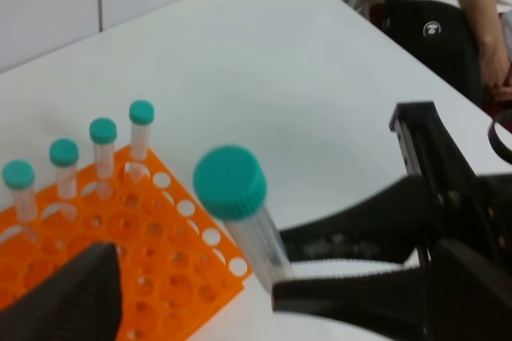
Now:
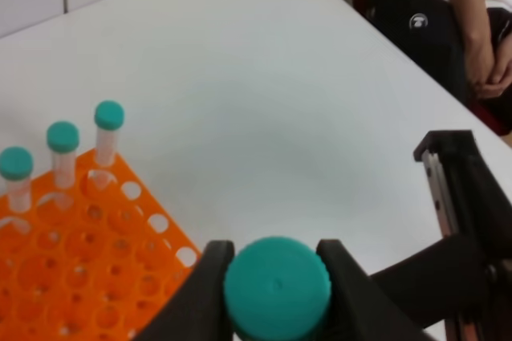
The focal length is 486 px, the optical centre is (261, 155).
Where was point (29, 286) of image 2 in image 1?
hidden
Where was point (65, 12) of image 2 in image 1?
[100, 30]
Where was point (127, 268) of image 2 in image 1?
[160, 248]
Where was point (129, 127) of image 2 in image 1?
[159, 129]
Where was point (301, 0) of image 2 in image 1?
[314, 12]
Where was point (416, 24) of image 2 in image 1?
[429, 31]
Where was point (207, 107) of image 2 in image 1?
[229, 110]
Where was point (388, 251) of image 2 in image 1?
hidden
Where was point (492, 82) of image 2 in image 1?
[509, 84]
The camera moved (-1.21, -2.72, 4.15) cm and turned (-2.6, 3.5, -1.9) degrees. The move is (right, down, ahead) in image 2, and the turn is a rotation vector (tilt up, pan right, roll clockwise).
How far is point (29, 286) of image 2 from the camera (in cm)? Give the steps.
In image 1: hidden, so can't triangulate
Estimated depth ≈ 33.8 cm
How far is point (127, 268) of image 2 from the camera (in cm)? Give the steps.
In image 1: (160, 248)
Lens distortion: small
Without the rotation = (160, 248) rotated by (2.6, -3.5, 1.9) degrees = (127, 223)
Disparity in y = 223 - 268 = -45 px
Pixels from centre = 223 - 155 = 68 px
Depth = (focal length * move down - pixels from centre * move ahead) / disparity = (486 * (-2.72) - 68 * 4.15) / (-45) = (-1321.92 - 282.2) / (-45) = -1604.12 / (-45) = 35.6 cm
